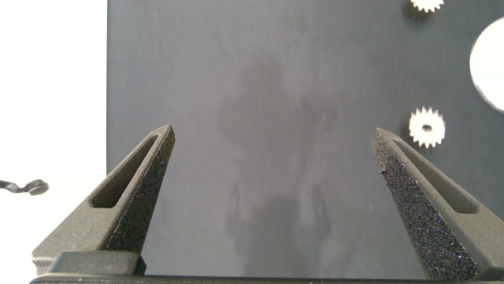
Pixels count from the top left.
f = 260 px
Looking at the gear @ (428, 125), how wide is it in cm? 4.3 cm
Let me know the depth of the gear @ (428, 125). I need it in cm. 31.2 cm
